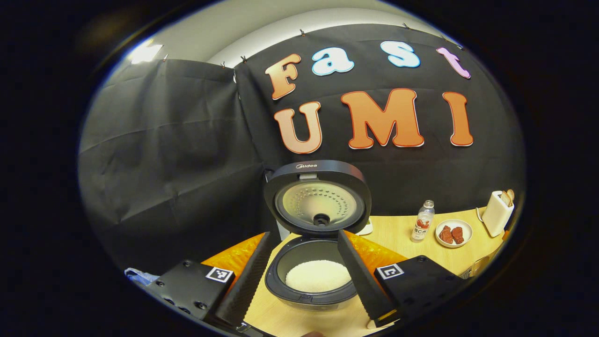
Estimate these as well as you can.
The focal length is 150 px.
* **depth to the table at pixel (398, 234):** 468 millimeters
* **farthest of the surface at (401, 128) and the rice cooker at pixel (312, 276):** the surface at (401, 128)
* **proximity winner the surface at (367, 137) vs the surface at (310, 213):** the surface at (310, 213)
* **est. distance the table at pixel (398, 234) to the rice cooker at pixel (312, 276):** 396 millimeters
